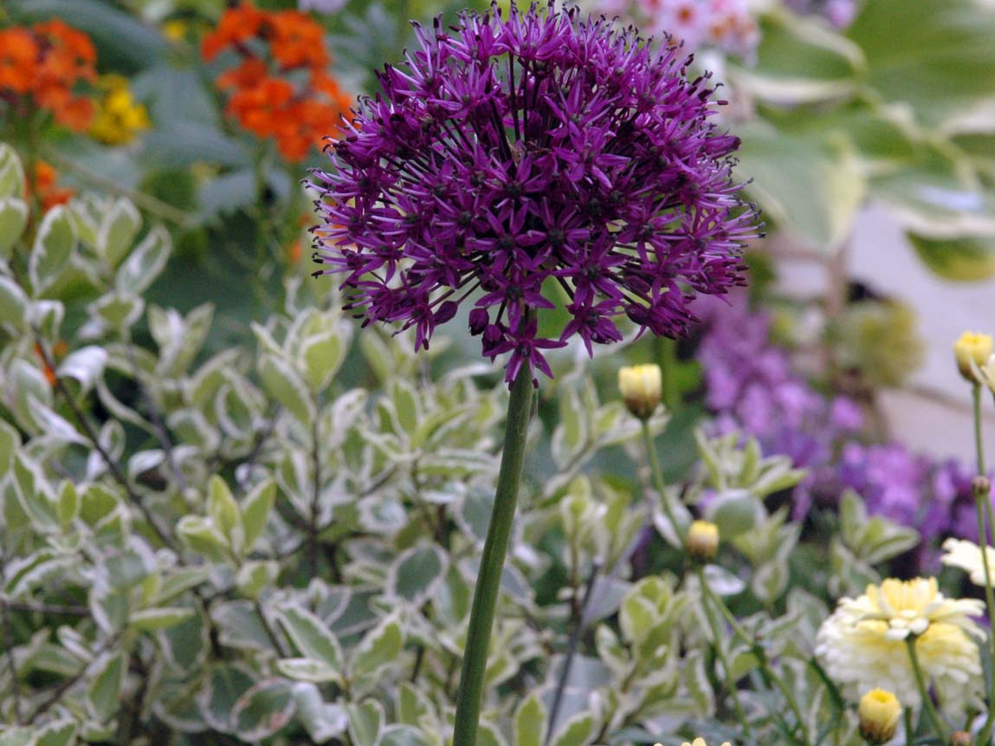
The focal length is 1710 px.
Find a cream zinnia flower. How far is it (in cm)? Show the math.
Location: (888, 632)
Opposite edges: (818, 636), (976, 646)
Size in pixels = sqrt((976 - 818)**2 + (646 - 636)**2) = 158 px
Actual size ~ 3.8 cm
Distance from the camera = focal length * actual size / size in pixels = 1710 * 3.8 / 158 = 41.1 cm
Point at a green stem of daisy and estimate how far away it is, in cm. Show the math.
Location: (711, 595)
Opposite edges: (643, 418), (804, 736)
Size in pixels = sqrt((804 - 643)**2 + (736 - 418)**2) = 356 px
Actual size ~ 9.0 cm
Distance from the camera = focal length * actual size / size in pixels = 1710 * 9.0 / 356 = 43.2 cm
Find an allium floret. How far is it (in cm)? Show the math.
Location: (533, 184)
Opposite edges: (319, 191), (732, 180)
Size in pixels = sqrt((732 - 319)**2 + (191 - 180)**2) = 413 px
Actual size ~ 8.4 cm
Distance from the camera = focal length * actual size / size in pixels = 1710 * 8.4 / 413 = 34.8 cm
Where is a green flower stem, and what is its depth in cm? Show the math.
Location: (493, 563)
Opposite edges: (461, 745), (526, 363)
Size in pixels = sqrt((526 - 461)**2 + (745 - 363)**2) = 387 px
Actual size ~ 8.1 cm
Distance from the camera = focal length * actual size / size in pixels = 1710 * 8.1 / 387 = 35.8 cm
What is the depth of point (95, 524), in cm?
50.4
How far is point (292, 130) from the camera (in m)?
0.621
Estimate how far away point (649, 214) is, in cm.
34.3
